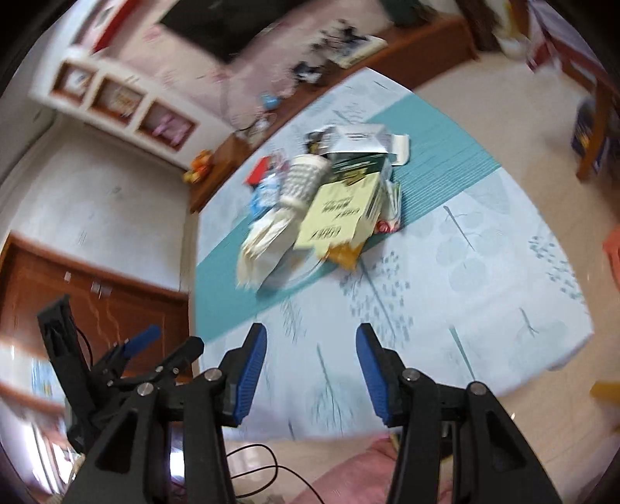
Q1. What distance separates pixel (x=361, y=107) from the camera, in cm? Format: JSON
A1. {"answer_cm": 38.6}

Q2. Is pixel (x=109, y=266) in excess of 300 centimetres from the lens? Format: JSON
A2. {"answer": false}

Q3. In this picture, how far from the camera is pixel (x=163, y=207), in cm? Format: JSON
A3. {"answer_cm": 243.1}

